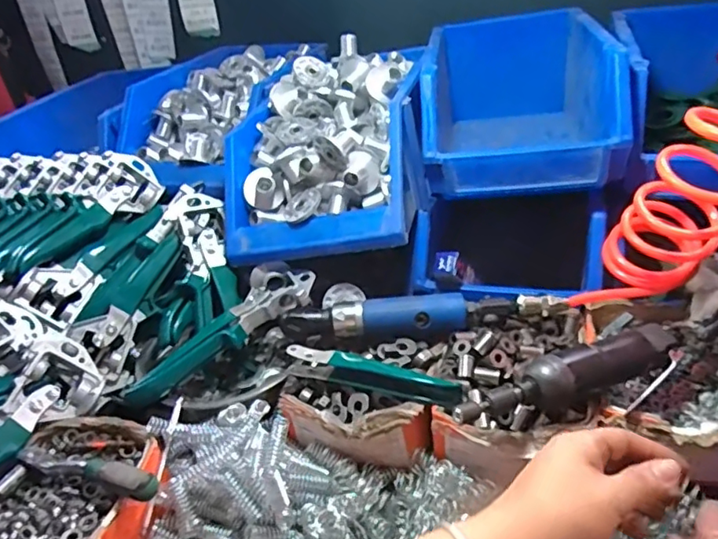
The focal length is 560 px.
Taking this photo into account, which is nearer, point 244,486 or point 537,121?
point 244,486

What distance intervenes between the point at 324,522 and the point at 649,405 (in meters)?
0.290

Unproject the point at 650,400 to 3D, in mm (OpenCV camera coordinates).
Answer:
(251, 112, 484)

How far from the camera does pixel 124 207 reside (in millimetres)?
677

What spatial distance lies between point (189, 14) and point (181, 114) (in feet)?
1.073

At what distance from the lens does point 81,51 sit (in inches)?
42.94

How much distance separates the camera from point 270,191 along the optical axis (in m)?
0.616

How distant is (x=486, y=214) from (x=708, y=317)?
2.105 ft

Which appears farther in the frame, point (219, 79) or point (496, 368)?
point (219, 79)

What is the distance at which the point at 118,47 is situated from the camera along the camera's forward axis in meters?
1.061

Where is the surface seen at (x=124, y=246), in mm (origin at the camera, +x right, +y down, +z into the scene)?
(-273, -27, 655)

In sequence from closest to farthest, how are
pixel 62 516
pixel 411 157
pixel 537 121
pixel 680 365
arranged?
pixel 62 516 < pixel 680 365 < pixel 411 157 < pixel 537 121

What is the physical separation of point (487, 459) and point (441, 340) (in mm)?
126

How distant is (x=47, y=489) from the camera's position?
465mm

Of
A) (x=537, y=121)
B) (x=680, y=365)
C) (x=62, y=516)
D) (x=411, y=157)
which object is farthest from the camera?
(x=537, y=121)

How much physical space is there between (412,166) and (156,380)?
0.334 metres

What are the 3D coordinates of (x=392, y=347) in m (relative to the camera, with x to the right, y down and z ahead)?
(0.031, 0.073, 0.528)

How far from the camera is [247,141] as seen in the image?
0.637 meters

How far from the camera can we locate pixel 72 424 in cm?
51.0

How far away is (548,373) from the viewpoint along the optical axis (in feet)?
1.422

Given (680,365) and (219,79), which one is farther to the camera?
(219,79)

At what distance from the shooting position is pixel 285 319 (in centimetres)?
54.2

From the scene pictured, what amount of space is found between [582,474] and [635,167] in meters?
0.357
